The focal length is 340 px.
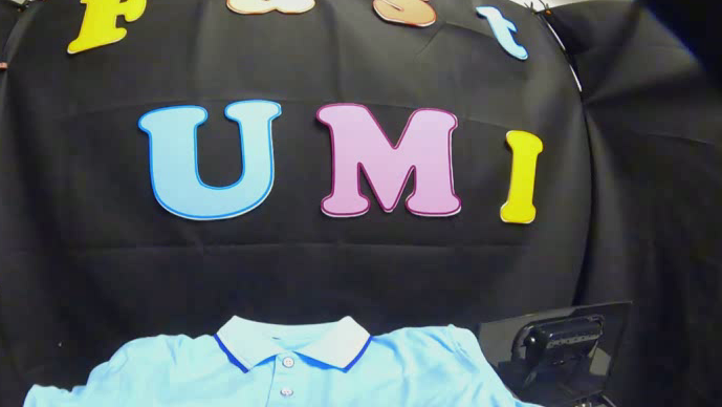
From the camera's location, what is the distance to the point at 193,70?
2.383ft

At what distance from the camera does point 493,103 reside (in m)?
0.95

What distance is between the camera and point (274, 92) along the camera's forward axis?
785mm

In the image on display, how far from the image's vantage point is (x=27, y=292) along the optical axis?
0.56 m

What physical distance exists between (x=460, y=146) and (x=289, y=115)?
45.2cm

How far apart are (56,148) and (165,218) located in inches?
15.55

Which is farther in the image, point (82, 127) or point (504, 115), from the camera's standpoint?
point (504, 115)

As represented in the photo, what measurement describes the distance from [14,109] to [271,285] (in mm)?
969

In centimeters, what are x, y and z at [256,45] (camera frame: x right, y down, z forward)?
(-22.9, -48.3, 77.5)

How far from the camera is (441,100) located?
2.965 feet

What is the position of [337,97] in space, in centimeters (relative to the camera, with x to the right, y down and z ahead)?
(-4.3, -30.9, 82.9)

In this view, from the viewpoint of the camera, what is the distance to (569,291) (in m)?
1.01

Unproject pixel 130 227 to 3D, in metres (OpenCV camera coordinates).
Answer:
(-0.532, 0.039, 0.674)

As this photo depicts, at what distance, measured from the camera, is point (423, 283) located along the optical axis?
86.6cm

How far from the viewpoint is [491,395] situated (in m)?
0.21

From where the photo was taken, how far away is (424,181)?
2.880ft

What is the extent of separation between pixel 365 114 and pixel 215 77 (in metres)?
0.38

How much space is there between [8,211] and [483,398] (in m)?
1.10

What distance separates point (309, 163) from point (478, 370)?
650mm

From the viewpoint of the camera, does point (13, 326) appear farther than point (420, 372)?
Yes
